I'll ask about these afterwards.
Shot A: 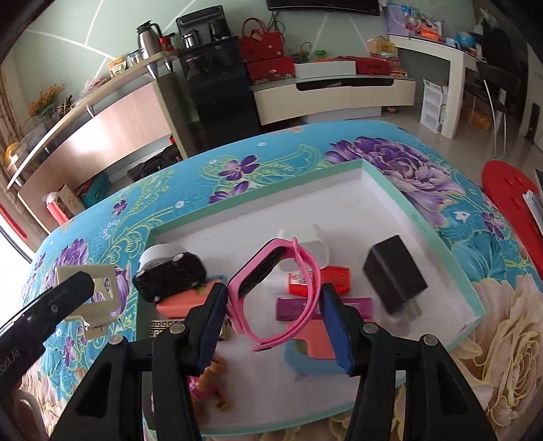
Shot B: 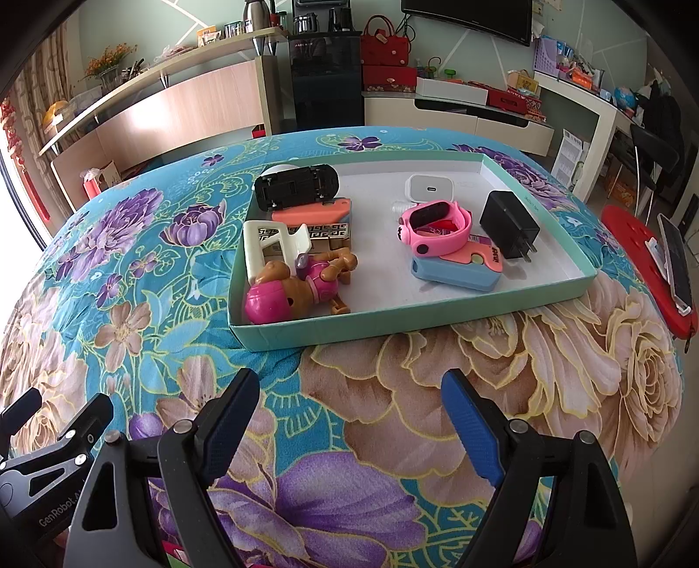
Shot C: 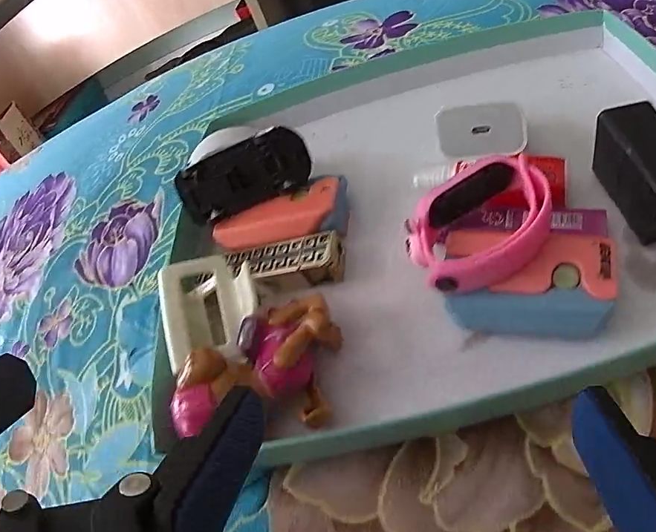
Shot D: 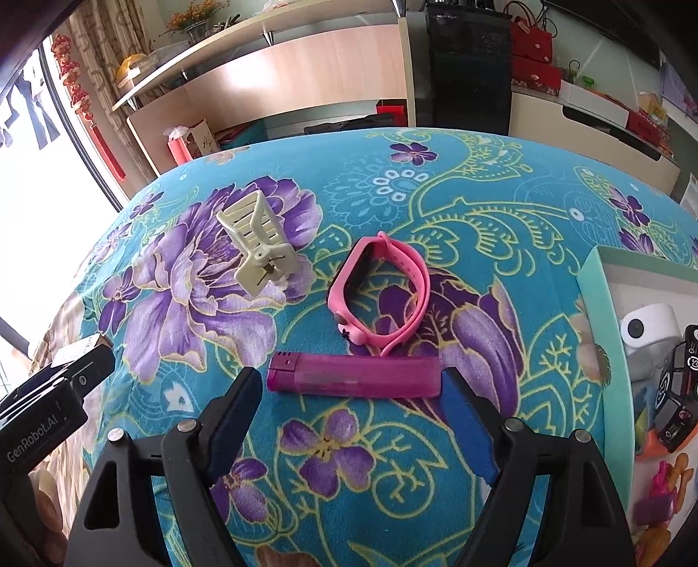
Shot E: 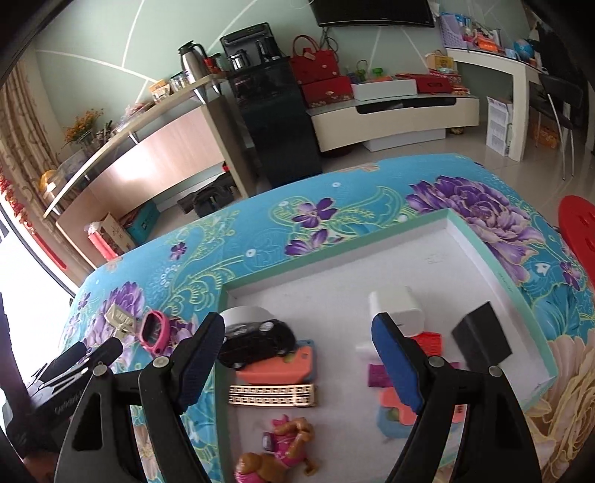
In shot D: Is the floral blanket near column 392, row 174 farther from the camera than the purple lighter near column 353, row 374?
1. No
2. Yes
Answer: 2. Yes
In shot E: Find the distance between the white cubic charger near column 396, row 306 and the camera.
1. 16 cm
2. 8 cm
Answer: 1. 16 cm
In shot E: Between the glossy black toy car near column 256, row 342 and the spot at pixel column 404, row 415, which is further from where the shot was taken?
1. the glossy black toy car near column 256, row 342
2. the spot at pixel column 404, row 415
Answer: 1. the glossy black toy car near column 256, row 342
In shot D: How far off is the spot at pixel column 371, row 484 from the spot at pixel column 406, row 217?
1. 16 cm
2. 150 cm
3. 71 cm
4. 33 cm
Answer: 1. 16 cm
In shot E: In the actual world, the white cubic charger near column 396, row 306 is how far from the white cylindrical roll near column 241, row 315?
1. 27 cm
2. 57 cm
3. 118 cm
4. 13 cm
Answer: 4. 13 cm
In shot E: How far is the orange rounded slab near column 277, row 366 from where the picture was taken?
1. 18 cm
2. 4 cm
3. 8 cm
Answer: 1. 18 cm
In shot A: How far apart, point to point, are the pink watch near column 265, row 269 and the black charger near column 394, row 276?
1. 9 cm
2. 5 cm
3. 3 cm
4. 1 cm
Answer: 1. 9 cm
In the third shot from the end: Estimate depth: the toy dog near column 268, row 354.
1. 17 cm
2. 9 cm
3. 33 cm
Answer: 1. 17 cm
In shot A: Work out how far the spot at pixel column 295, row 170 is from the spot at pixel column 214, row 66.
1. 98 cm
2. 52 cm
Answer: 1. 98 cm
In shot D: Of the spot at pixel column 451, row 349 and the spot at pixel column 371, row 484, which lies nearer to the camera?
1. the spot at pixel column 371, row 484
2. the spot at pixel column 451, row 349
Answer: 1. the spot at pixel column 371, row 484
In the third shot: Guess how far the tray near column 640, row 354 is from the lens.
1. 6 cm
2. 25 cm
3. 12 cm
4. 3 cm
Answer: 3. 12 cm
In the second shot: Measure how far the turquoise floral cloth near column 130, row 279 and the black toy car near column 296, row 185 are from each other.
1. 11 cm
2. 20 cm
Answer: 2. 20 cm
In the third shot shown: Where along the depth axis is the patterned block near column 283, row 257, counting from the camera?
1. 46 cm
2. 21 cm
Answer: 2. 21 cm
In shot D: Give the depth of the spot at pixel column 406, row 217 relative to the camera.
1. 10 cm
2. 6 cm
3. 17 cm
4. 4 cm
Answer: 3. 17 cm
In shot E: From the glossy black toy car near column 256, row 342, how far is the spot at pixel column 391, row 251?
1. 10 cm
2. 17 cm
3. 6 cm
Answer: 2. 17 cm
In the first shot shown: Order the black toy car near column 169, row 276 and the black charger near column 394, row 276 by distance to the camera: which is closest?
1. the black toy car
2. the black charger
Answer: 2. the black charger
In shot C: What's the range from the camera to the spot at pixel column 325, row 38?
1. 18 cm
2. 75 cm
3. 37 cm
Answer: 3. 37 cm
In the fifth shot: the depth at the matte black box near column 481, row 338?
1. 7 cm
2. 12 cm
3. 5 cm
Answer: 2. 12 cm
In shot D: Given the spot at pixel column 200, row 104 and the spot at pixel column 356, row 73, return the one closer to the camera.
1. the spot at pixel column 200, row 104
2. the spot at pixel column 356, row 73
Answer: 2. the spot at pixel column 356, row 73
